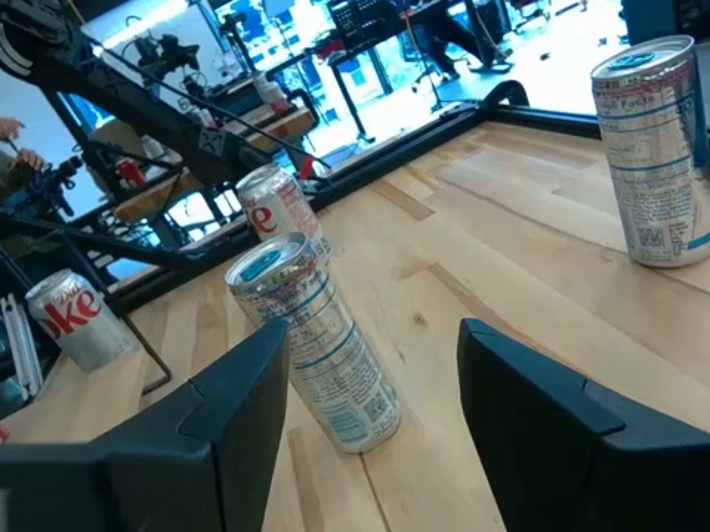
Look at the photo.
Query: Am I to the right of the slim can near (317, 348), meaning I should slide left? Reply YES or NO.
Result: YES
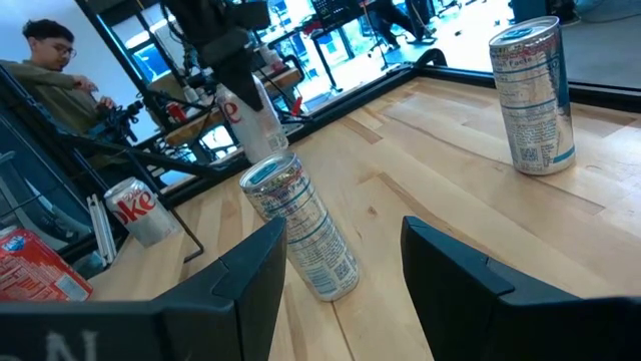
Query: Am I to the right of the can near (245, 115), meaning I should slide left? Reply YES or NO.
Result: YES
